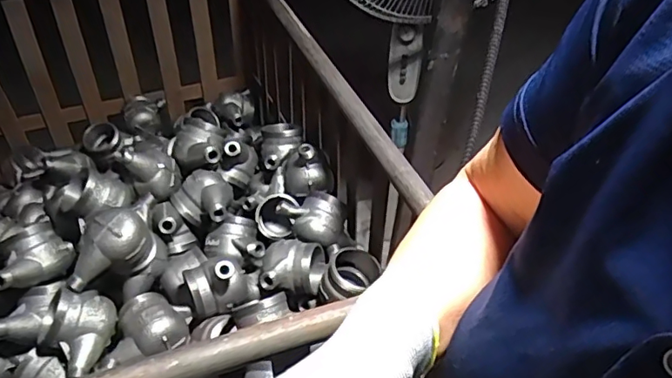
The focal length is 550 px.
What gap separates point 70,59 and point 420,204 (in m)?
0.989

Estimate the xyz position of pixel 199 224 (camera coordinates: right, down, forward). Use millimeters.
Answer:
(-242, 63, 982)

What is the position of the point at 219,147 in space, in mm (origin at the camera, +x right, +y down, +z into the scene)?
(-216, -77, 1025)

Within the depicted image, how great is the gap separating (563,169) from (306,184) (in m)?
0.793

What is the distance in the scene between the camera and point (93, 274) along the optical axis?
81.0 centimetres

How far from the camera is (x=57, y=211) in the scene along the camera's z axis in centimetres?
95.0

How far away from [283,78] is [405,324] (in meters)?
1.232

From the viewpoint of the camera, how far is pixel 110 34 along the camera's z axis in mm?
1283

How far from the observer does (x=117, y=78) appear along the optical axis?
1.379 metres

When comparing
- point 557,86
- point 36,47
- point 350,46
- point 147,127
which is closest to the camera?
point 557,86

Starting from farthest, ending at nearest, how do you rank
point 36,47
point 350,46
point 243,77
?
point 350,46 → point 243,77 → point 36,47

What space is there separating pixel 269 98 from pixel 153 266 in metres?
0.704

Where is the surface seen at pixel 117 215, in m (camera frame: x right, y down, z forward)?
(-0.326, 0.039, 0.824)

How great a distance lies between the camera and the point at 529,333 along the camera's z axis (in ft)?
0.782

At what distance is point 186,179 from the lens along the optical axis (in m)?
0.965

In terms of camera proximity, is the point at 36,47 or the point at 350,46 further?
the point at 350,46

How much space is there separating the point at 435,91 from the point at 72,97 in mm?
914

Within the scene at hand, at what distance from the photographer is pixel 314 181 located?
101.1 centimetres

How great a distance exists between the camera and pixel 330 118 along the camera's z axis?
1032mm

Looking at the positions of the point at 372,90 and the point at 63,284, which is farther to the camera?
the point at 372,90

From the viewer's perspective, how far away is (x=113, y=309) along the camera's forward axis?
0.809 metres

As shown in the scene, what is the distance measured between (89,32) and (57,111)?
22.0cm
